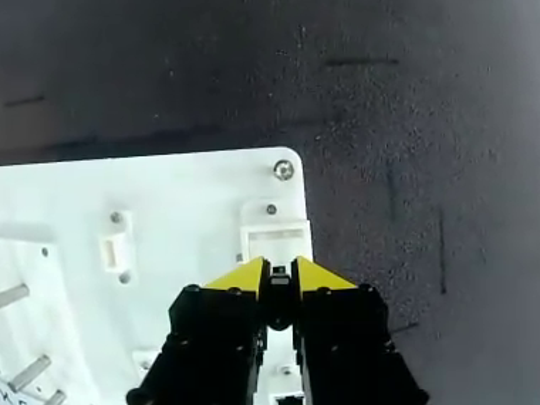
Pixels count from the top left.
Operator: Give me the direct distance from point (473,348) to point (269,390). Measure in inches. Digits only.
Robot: 5.9
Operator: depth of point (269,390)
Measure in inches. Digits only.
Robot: 5.4
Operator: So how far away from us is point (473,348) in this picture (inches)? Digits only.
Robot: 6.5
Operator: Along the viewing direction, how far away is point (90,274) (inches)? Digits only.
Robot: 5.5
